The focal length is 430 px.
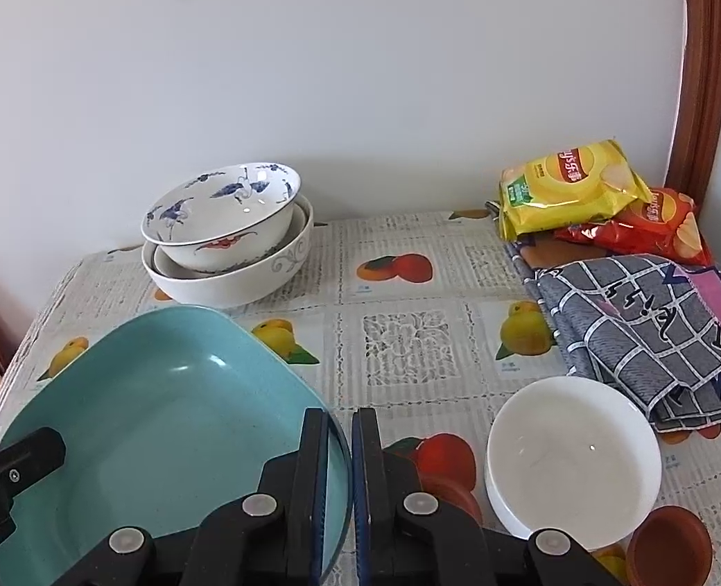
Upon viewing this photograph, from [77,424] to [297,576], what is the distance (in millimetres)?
140

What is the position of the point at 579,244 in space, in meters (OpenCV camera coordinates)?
(0.267, -0.061, 0.471)

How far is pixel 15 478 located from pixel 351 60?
508mm

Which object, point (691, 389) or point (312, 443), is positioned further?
point (691, 389)

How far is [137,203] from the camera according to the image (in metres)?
0.54

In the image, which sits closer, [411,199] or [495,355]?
[495,355]

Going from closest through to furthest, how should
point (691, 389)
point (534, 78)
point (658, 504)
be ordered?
point (658, 504) → point (691, 389) → point (534, 78)

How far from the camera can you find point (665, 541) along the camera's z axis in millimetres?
198

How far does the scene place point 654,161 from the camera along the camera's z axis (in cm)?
54.7

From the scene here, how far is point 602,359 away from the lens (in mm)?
297

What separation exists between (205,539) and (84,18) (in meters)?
0.60

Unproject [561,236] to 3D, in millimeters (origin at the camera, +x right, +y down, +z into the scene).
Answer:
(242, -70, 471)

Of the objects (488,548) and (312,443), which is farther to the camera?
(312,443)

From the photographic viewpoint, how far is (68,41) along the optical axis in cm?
38.9

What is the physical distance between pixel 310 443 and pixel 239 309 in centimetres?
37.1

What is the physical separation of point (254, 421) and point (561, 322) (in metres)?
0.30

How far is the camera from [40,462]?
127 mm

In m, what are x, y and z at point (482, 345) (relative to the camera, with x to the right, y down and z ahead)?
(0.112, 0.047, 0.378)

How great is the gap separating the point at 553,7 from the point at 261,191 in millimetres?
450

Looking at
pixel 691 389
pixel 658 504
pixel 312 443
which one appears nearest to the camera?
pixel 312 443

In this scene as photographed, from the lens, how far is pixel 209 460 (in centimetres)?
14.1

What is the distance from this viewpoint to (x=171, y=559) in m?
0.06

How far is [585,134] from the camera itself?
1.715ft
